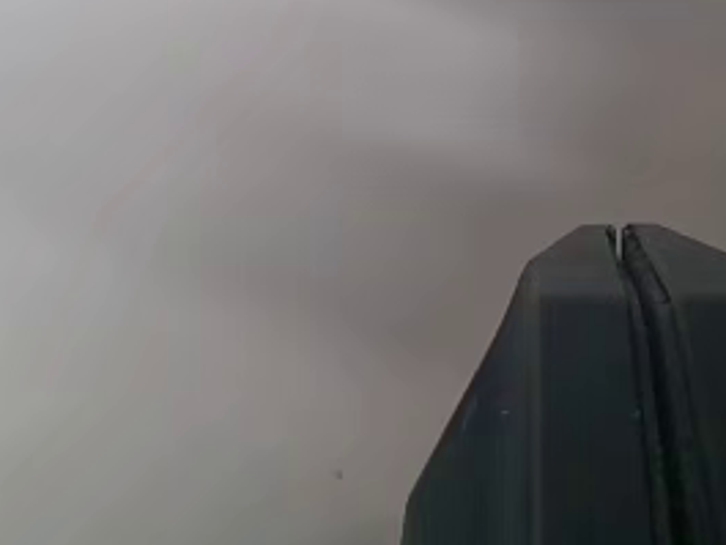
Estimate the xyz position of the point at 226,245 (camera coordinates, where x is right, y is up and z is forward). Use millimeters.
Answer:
(-16, 4, 137)

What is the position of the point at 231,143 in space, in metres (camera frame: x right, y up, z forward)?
(-0.017, 0.017, 0.148)

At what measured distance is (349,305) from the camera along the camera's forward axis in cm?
13.3

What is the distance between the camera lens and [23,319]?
0.423ft

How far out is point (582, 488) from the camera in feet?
0.20

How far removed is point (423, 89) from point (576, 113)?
0.02 metres

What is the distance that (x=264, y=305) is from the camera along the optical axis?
13.2cm

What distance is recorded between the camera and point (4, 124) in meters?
0.15

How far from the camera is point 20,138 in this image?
146 millimetres

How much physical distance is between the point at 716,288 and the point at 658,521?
0.02 m

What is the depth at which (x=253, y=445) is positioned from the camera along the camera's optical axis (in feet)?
0.40

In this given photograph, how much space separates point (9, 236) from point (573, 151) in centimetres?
7.5

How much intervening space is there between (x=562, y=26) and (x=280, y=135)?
5.2 centimetres

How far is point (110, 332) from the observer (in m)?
0.13

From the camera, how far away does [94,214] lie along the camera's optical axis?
0.14m

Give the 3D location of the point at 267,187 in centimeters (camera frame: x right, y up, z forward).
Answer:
(-1.2, 1.1, 14.3)
